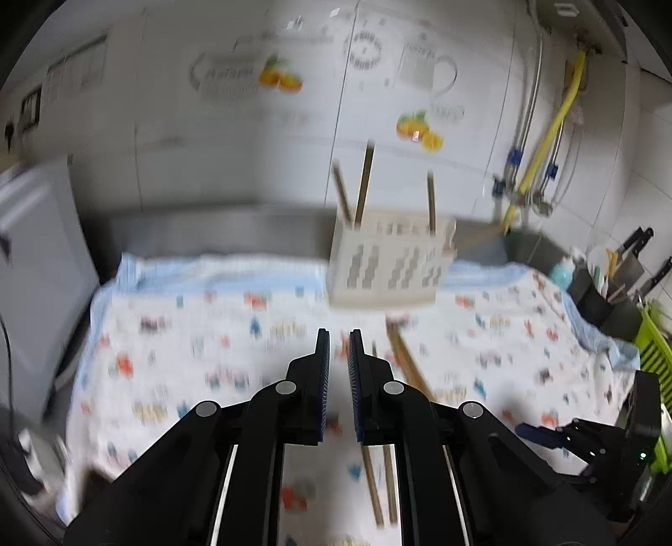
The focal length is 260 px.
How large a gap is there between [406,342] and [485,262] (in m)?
0.385

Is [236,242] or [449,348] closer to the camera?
[449,348]

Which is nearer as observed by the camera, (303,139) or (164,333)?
(164,333)

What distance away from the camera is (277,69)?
0.281 m

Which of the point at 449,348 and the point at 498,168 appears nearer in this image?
the point at 449,348

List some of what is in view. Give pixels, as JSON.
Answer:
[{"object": "knife block", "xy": [621, 273]}, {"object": "green rack", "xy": [655, 348]}, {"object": "grey appliance", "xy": [38, 269]}]

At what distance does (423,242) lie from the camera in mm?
339

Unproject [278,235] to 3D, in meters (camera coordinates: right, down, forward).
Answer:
(-0.099, -0.059, 0.416)

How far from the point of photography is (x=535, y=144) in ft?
1.397

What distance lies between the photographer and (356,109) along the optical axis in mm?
345

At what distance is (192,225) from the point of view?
366 millimetres

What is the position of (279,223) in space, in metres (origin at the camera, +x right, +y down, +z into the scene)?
(-0.094, -0.078, 0.404)

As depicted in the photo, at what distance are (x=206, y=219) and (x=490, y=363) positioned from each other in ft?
1.653

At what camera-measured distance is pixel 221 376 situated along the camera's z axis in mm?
269

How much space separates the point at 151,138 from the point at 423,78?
45.1 cm

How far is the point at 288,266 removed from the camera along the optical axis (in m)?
0.433

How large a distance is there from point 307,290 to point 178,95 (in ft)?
1.246

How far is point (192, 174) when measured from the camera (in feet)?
1.130
